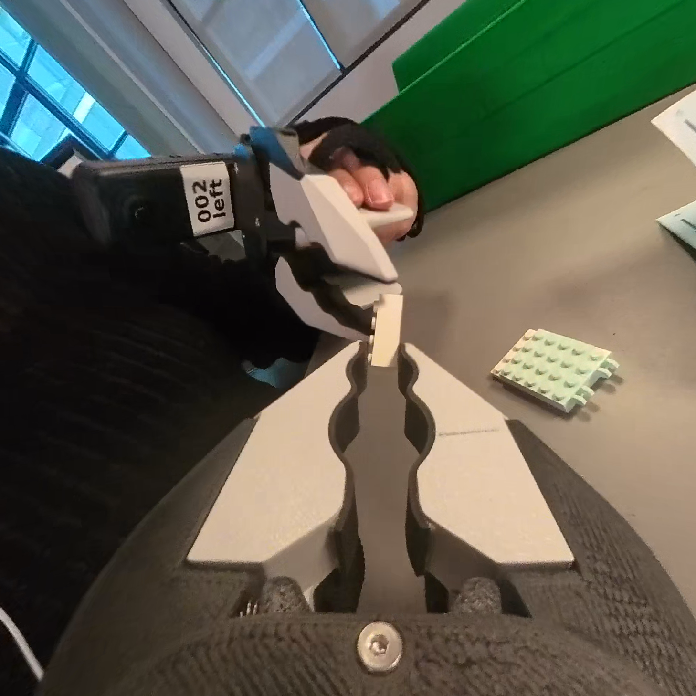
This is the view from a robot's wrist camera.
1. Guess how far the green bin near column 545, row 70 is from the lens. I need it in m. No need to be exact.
The green bin near column 545, row 70 appears at a camera distance of 0.28 meters.
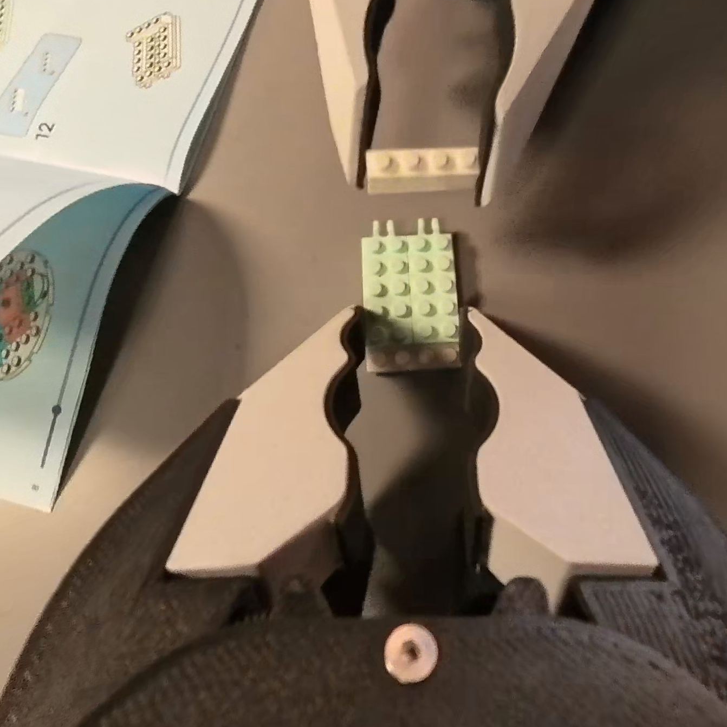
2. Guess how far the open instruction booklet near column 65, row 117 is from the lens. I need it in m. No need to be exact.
The open instruction booklet near column 65, row 117 appears at a camera distance of 0.20 meters.
